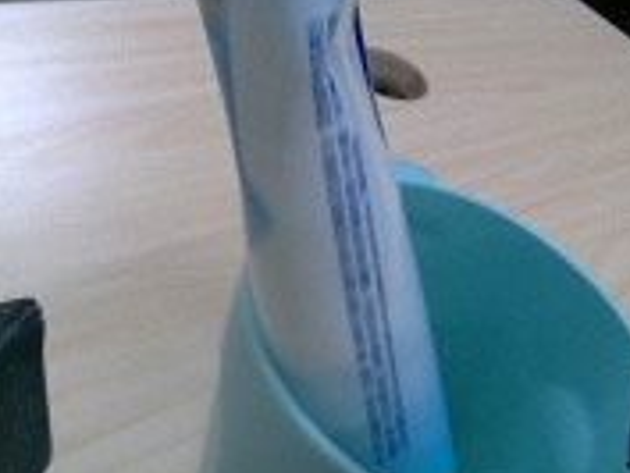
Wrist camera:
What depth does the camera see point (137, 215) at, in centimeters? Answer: 28.8 cm
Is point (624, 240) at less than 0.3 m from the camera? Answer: no
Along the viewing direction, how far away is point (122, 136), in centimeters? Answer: 32.0 cm
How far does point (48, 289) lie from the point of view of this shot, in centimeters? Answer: 24.9 cm
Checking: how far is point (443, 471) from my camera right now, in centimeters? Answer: 15.2 cm
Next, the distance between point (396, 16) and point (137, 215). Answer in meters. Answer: 0.268 m
